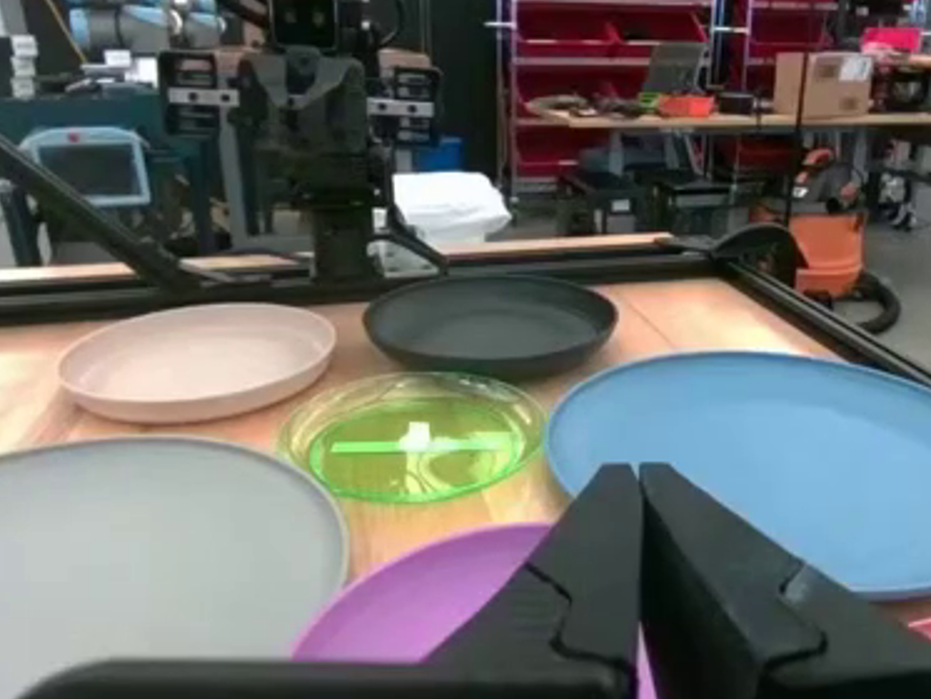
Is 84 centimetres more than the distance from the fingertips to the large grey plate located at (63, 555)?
Yes.

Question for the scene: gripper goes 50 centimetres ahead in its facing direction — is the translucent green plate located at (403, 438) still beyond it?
No.

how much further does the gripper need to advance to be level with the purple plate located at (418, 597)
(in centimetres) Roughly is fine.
Around 19 centimetres to go.

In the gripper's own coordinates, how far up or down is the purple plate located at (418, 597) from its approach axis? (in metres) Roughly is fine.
Shift 0.16 metres down.

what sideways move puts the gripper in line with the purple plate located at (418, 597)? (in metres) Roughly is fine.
That's 0.07 metres left.

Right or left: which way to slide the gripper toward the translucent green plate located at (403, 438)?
Left for the translucent green plate located at (403, 438).

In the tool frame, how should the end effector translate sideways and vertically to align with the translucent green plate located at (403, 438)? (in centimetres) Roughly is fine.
You'd move 10 centimetres left and 16 centimetres down.

